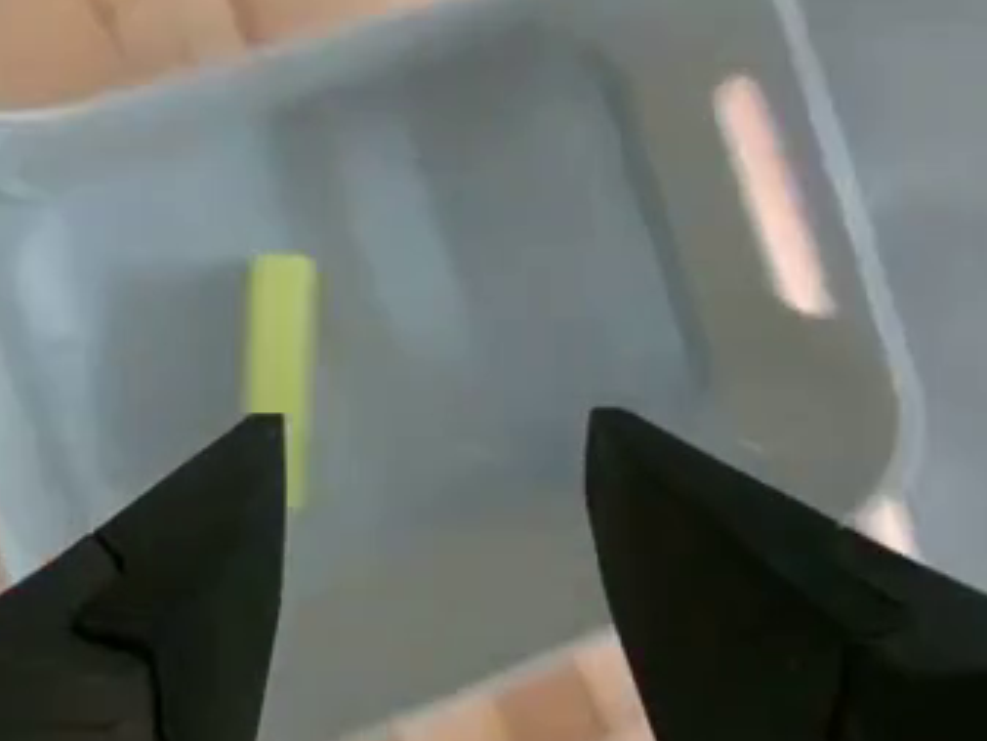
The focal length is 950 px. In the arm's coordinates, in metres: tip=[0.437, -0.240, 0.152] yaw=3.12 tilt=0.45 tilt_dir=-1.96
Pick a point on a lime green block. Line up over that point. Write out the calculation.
Lime green block: at (279, 367)
Where the gripper would land: (311, 393)
Gap right in the picture ≈ -0.008 m
Gap up in the picture ≈ 0.007 m
Picture right, in the arm's axes = (cos(yaw), sin(yaw)) = (cos(3.12), sin(3.12)) = (-1.000, 0.022)
Picture up, in the arm's axes = (-sin(yaw), cos(yaw)) = (-0.022, -1.000)
Move = gap right × picture right + gap up × picture up = -0.008 × (-1.000, 0.022) + 0.007 × (-0.022, -1.000) = (0.008, -0.007) m
New position = tip + move = (0.437, -0.240) + (0.008, -0.007) = (0.445, -0.247) m
Distance to move = √(0.008² + (-0.007)²) = 0.011 m
Lined up before the move (within 0.02 m)? 0.011 < 0.02, so yes
